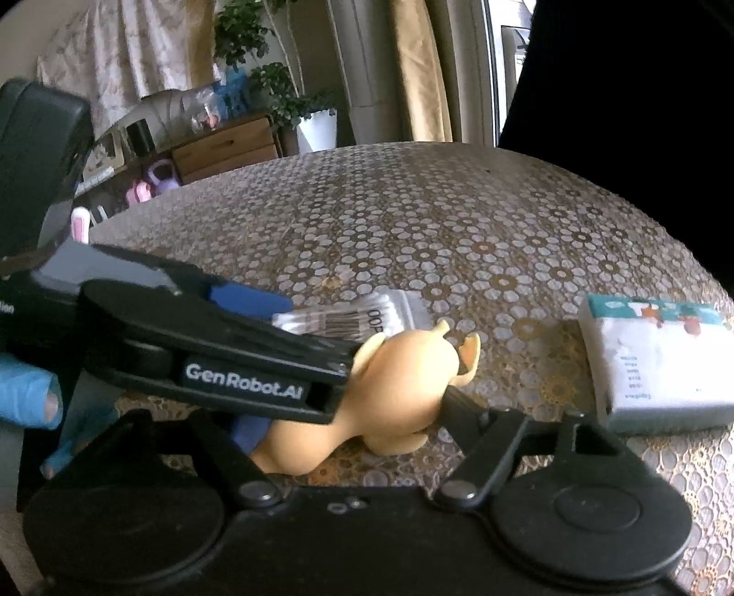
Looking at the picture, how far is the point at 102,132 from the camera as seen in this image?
1299mm

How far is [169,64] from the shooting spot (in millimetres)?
1192

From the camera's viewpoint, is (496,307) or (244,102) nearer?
(496,307)

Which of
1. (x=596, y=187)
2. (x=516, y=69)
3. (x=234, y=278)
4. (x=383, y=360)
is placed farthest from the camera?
(x=516, y=69)

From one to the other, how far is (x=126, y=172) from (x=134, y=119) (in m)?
0.347

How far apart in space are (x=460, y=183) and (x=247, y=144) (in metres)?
1.436

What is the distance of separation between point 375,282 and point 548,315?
12.4 centimetres

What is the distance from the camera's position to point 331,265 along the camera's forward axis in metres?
0.276

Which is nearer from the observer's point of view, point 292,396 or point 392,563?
point 392,563

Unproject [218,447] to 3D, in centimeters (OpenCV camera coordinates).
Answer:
(-3.3, 3.1, 7.0)

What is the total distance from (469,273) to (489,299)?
0.098 feet

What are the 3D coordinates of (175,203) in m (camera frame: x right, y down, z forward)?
(-0.329, -0.194, 0.522)

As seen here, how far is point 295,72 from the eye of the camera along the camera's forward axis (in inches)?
54.69

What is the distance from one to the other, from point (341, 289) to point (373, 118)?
1.529m

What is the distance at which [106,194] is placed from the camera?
149.8cm

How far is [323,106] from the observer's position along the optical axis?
4.775 ft

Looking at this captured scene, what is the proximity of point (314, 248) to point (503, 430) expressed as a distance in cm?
25.0

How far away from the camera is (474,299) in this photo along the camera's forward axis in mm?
218

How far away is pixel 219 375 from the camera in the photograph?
0.296 feet

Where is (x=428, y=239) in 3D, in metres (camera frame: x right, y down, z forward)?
(0.057, -0.062, 0.281)

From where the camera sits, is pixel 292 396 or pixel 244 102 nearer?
pixel 292 396

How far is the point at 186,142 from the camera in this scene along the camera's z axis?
1.368 m

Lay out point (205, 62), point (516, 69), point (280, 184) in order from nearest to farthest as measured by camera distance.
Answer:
point (280, 184)
point (516, 69)
point (205, 62)
